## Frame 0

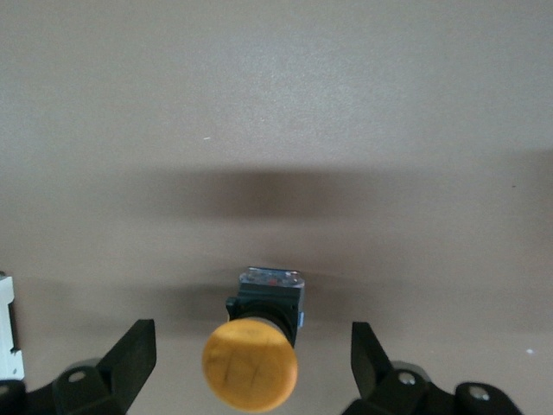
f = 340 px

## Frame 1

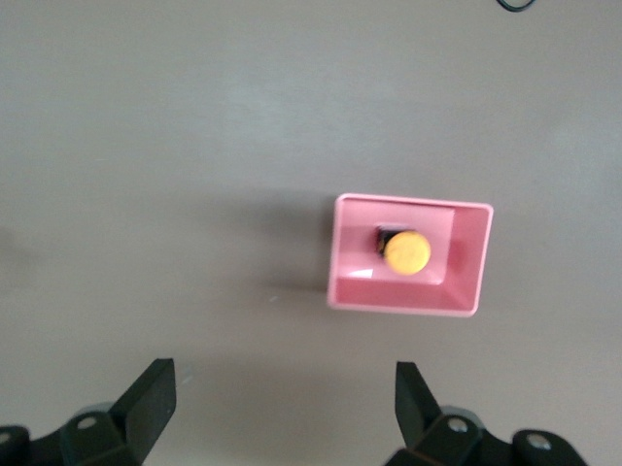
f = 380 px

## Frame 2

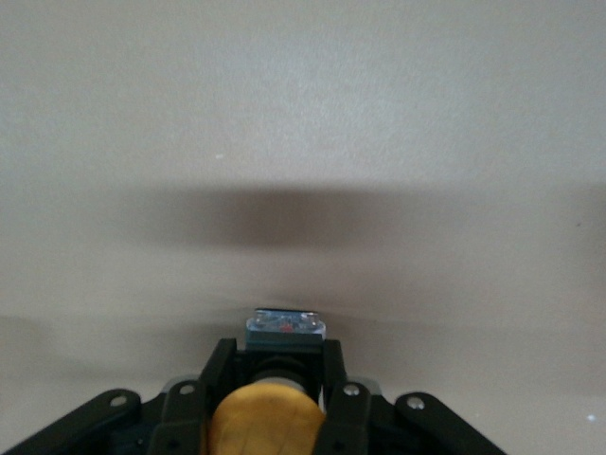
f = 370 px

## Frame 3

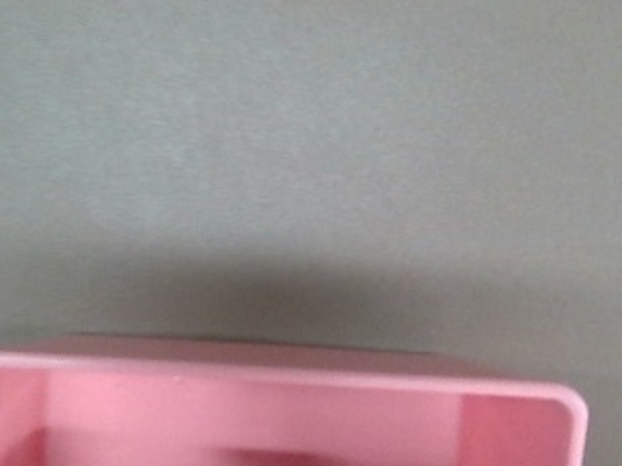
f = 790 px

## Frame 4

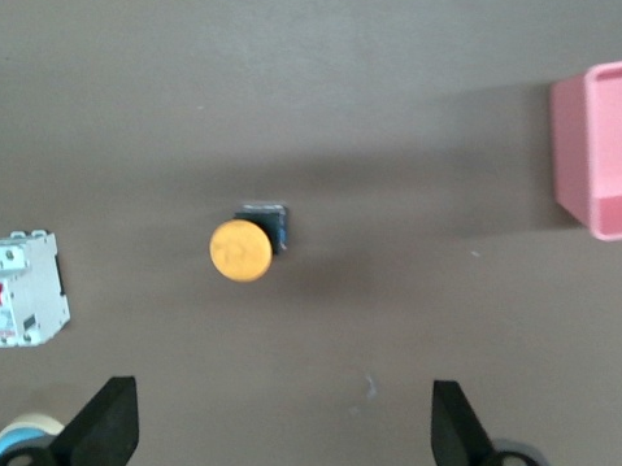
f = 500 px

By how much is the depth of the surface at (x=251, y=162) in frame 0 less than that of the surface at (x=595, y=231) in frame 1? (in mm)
230 millimeters.
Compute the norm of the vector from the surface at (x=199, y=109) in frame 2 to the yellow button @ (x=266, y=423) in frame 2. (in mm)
Approximately 136 millimeters.
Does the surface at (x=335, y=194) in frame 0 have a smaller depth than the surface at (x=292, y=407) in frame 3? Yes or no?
Yes.
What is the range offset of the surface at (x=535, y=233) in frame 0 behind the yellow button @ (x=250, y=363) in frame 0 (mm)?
Approximately 66 millimeters.
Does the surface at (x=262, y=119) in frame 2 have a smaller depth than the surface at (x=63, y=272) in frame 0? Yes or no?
Yes.
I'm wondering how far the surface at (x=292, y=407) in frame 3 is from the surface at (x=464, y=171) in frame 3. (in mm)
Approximately 87 millimeters.
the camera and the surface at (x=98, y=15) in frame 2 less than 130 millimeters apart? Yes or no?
No.
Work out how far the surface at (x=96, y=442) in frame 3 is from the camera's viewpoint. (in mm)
Approximately 231 millimeters.
